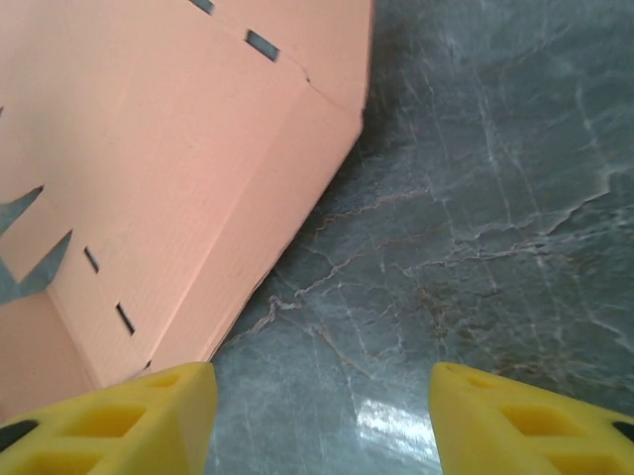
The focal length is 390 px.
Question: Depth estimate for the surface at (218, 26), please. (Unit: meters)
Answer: Close to 0.158 meters.

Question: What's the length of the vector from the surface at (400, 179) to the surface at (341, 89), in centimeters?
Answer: About 3.6 centimeters apart.

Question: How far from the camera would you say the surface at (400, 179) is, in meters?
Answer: Its depth is about 0.115 meters.

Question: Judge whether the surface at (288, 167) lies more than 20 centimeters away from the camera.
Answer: No

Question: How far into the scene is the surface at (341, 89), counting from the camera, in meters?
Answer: Depth: 0.125 meters.

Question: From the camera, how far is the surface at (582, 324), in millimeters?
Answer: It's 90 millimeters away.

